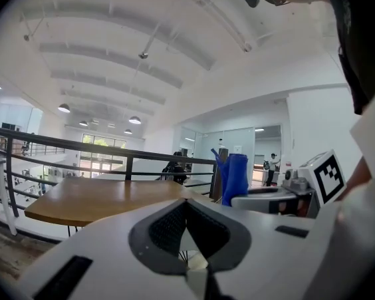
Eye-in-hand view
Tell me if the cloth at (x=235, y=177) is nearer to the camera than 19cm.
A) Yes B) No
A
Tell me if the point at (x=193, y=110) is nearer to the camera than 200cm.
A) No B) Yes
A
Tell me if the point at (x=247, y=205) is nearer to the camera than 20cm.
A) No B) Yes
B
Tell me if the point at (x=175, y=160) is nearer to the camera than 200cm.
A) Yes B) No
A
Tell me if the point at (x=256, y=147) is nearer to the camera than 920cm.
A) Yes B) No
A
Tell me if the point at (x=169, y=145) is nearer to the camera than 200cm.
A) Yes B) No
B
